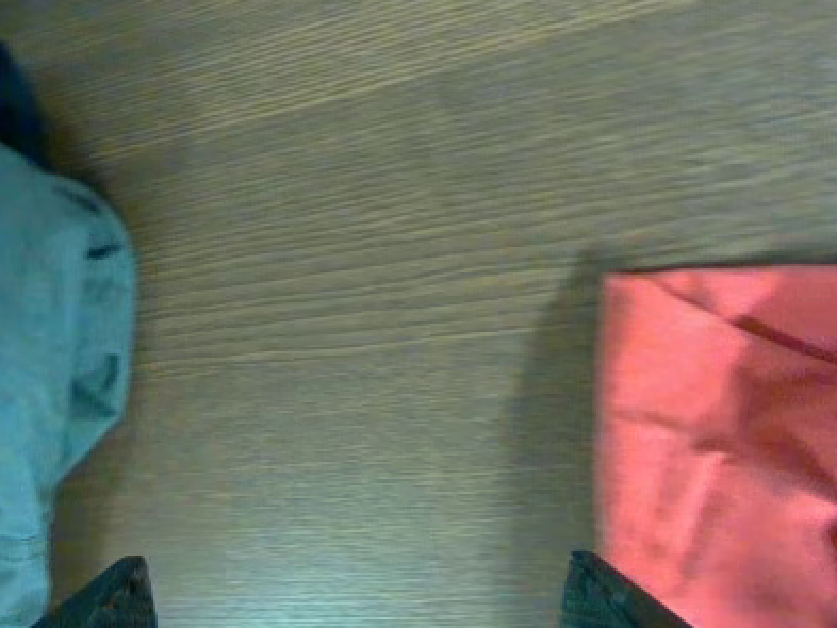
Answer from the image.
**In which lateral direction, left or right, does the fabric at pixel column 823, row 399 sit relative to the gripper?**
right

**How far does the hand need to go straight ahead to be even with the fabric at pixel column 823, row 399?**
12.8 centimetres

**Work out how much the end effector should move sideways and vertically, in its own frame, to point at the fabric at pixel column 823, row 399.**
right 15.4 centimetres / down 4.5 centimetres

